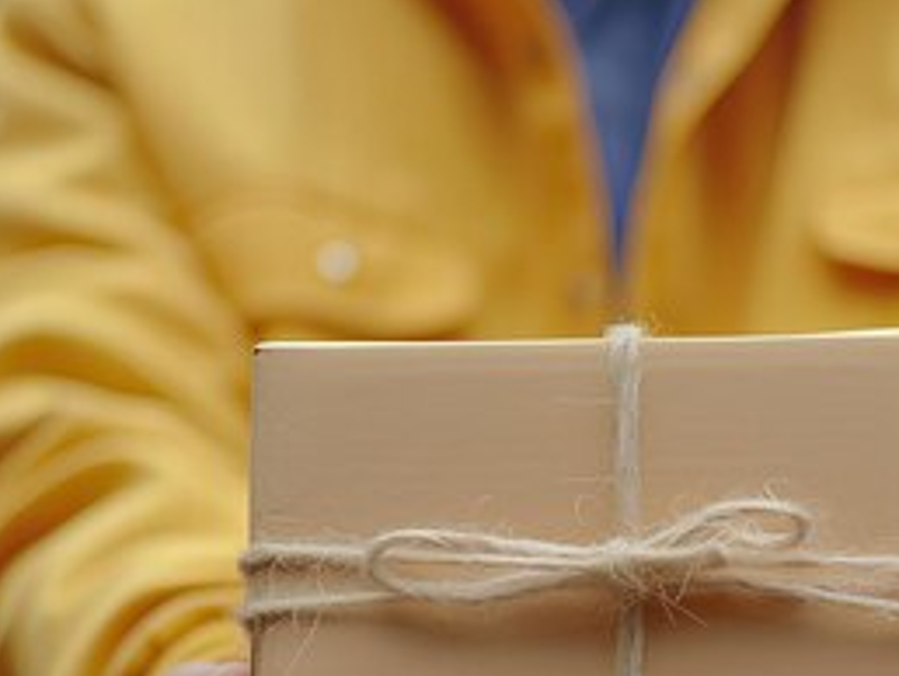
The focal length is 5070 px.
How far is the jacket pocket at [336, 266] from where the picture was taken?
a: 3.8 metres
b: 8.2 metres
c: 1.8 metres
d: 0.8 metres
c
